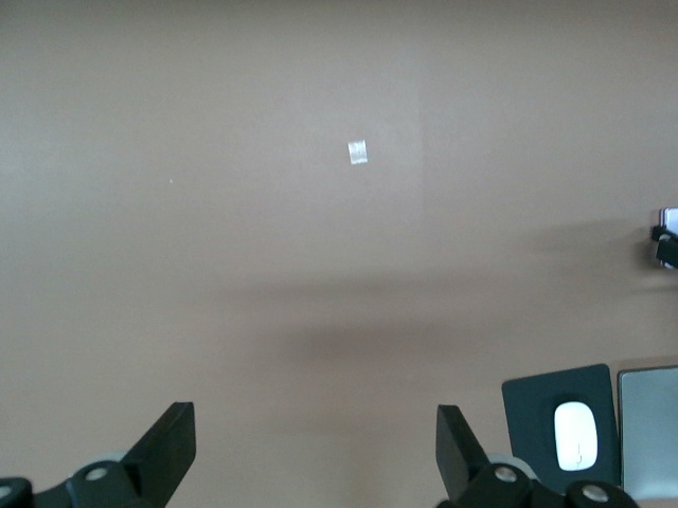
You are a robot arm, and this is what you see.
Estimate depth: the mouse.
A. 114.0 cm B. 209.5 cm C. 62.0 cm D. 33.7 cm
C
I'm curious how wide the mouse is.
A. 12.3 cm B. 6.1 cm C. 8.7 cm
B
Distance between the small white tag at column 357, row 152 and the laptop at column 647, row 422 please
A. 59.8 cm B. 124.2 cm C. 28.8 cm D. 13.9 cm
A
